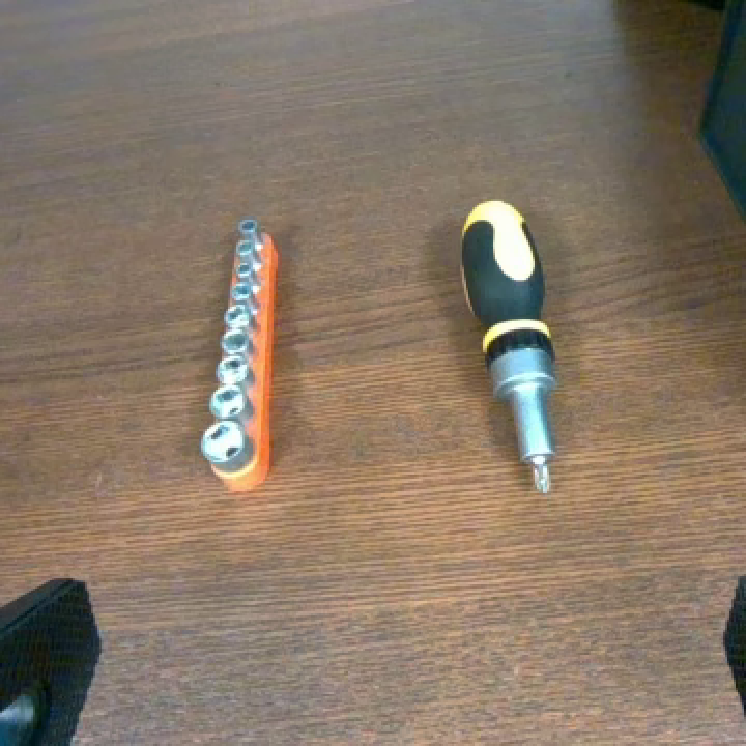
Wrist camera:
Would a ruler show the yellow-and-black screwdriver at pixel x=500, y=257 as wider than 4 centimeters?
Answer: No
